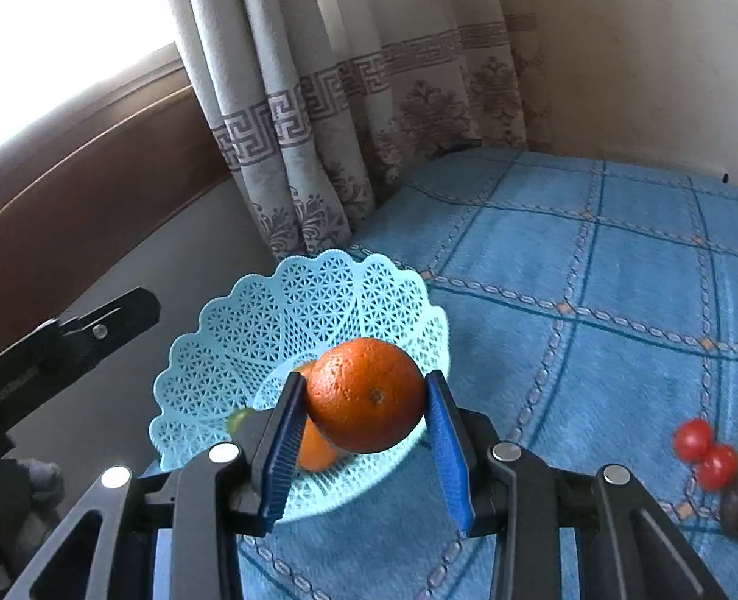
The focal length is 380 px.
[request] Report the depth difference of the spot at pixel (622, 213) with respect to the spot at pixel (635, 278). (in inches)
[reply] approximately 2.3 inches
[request] If I'm looking through this camera, how far away is the spot at pixel (59, 214)? (in inches)
[reply] approximately 9.6 inches
[request] How far does the spot at pixel (617, 86) lie from the point of view of this shot? (in inches)
[reply] approximately 28.6 inches
[request] distance from camera to the spot at pixel (304, 286)? (in inches)
[reply] approximately 12.4 inches
[request] Relative to the camera, is the spot at pixel (391, 17) farther off than the spot at pixel (276, 232)?
[reply] yes
